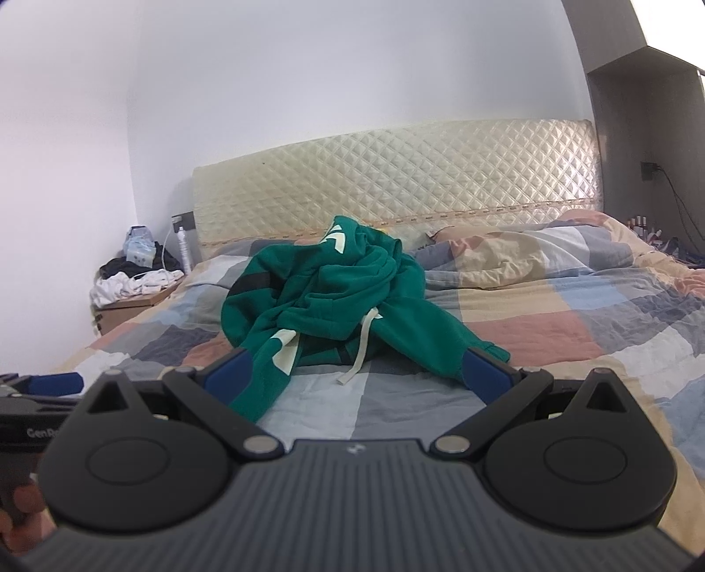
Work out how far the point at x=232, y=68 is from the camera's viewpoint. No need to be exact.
1254 millimeters
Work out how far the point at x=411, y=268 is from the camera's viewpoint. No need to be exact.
699 millimeters
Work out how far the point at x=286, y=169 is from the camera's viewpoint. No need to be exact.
1232 millimeters
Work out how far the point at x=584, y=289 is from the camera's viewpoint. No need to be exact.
648 millimeters
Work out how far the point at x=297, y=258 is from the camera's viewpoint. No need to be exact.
619 millimeters
